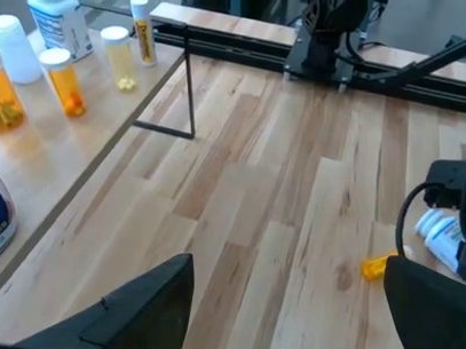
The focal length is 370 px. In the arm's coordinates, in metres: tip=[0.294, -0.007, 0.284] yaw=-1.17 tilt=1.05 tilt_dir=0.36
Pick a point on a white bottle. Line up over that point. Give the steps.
White bottle: pixel (66, 30)
Where the gripper would land: below the picture
Offset right in the picture: about -0.220 m
Offset up in the picture: about 0.356 m
Picture right, in the arm's axes = (cos(yaw), sin(yaw)) = (cos(-1.17), sin(-1.17)) = (0.390, -0.921)
Picture up, in the arm's axes = (-sin(yaw), cos(yaw)) = (0.921, 0.390)
Move = offset right * picture right + offset up * picture up = -0.220 * (0.390, -0.921) + 0.356 * (0.921, 0.390) = (0.242, 0.341) m
New position = tip + move = (0.294, -0.007) + (0.242, 0.341) = (0.536, 0.334) m
Distance to move = sqrt(0.242^2 + 0.341^2) = 0.418 m
Lined up before moving (within 0.02 m)? 0.418 >= 0.02, so no
